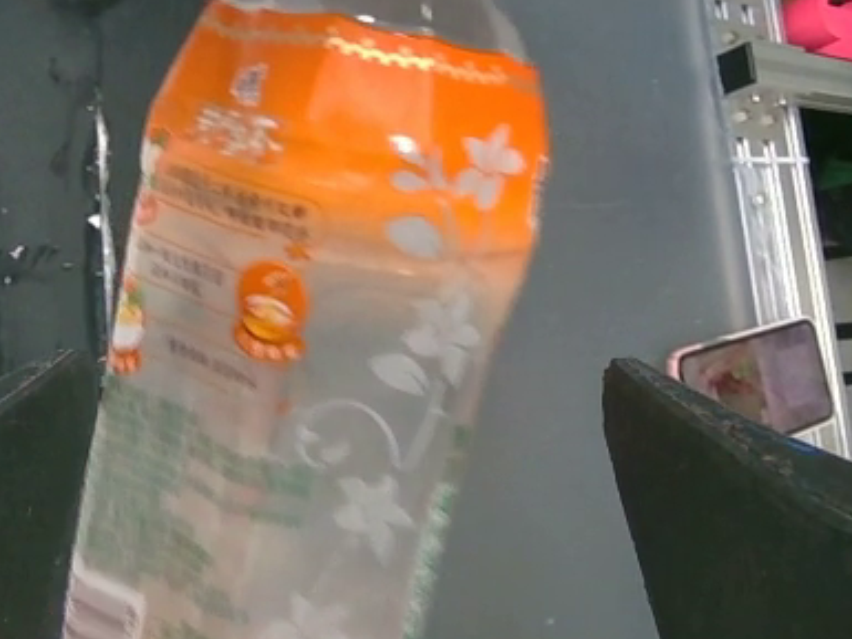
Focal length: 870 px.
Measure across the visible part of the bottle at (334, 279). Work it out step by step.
Actual size ≈ 6.0 cm
Opposite edges: (128, 245), (508, 309)
Size in the image = √((508 − 128)² + (309 − 245)²) = 385 px
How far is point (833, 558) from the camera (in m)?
0.080
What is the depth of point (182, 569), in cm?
13.3
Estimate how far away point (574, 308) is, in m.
0.513
